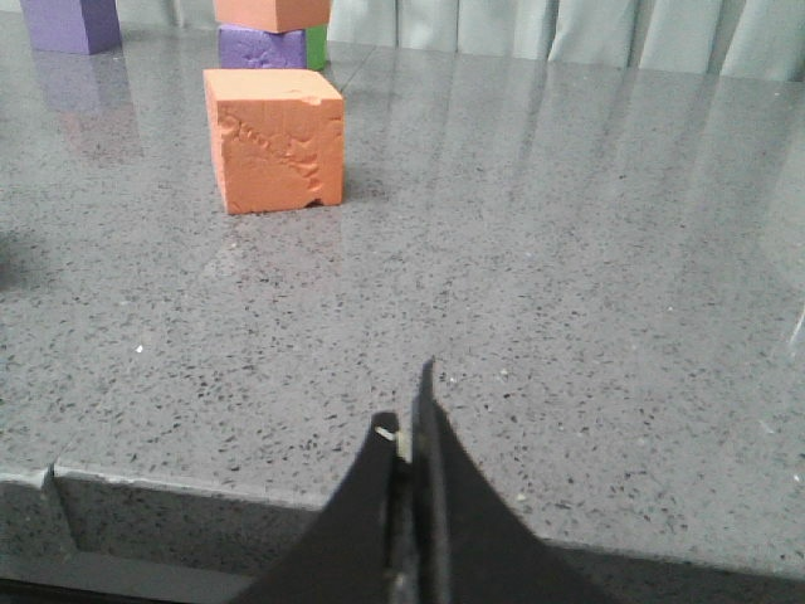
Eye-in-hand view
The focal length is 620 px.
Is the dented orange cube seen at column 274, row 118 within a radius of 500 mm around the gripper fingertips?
yes
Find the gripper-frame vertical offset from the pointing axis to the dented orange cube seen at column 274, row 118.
41 mm up
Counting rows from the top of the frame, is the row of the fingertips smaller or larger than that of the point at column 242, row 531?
smaller
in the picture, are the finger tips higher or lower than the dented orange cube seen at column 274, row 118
lower
